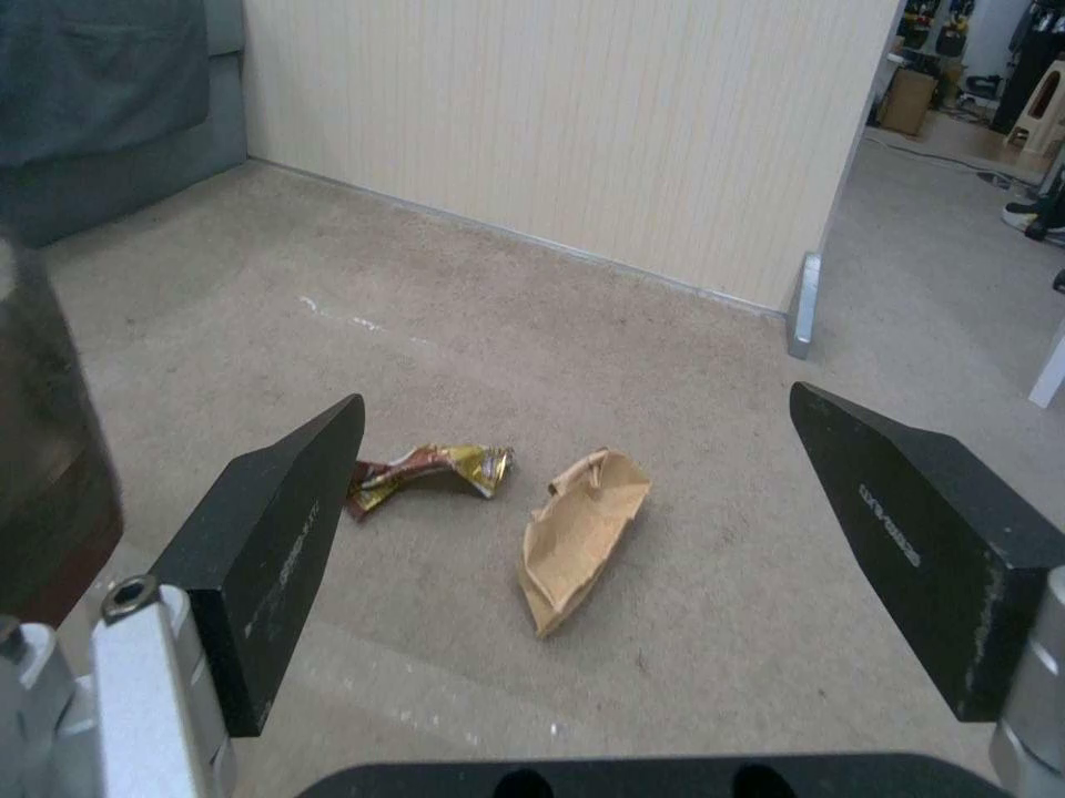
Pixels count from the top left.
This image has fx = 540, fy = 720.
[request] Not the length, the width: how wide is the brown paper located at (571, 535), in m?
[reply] 0.089 metres
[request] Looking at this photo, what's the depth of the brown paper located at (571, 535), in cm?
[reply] 57.2 centimetres
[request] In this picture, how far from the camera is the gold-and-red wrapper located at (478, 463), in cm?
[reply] 61.9 centimetres
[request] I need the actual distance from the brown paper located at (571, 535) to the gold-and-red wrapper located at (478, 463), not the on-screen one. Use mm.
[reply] 126 millimetres
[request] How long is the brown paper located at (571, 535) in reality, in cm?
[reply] 18.2 centimetres
